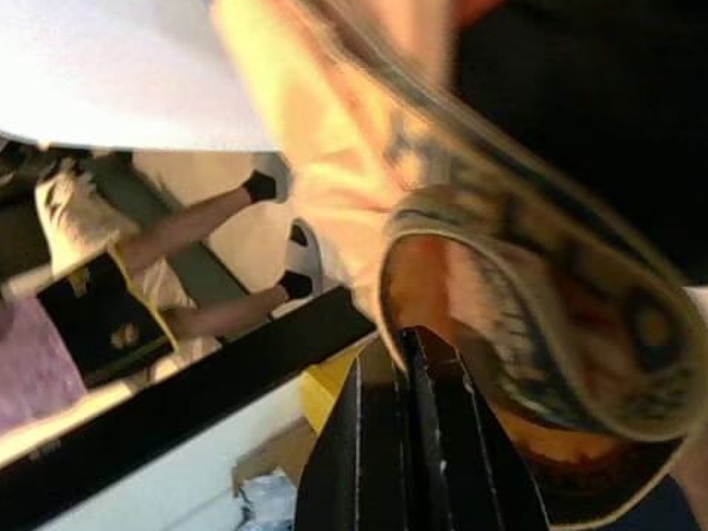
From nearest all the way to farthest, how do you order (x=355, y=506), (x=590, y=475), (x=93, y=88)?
(x=355, y=506) → (x=590, y=475) → (x=93, y=88)

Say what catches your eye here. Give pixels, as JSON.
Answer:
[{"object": "tan shirt", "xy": [547, 320]}]

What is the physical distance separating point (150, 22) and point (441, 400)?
29.7 centimetres

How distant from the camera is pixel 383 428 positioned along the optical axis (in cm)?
7.9

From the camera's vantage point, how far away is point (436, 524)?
68 mm

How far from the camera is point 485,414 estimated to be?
0.081 m

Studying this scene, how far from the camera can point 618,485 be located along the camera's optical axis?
0.325ft

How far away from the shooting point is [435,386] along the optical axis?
8.3cm

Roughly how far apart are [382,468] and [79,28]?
0.312 m

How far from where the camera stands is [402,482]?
2.83 inches

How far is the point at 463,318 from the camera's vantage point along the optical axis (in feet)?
0.370

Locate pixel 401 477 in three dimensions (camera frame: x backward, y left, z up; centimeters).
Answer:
(-7.3, -0.6, -2.6)

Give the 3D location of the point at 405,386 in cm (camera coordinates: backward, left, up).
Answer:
(-8.8, -0.8, -1.8)

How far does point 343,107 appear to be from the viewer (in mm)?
148

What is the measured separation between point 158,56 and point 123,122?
3.9cm

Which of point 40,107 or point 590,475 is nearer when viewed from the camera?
point 590,475

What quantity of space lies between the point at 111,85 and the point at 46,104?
0.116 ft

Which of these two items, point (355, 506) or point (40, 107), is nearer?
point (355, 506)
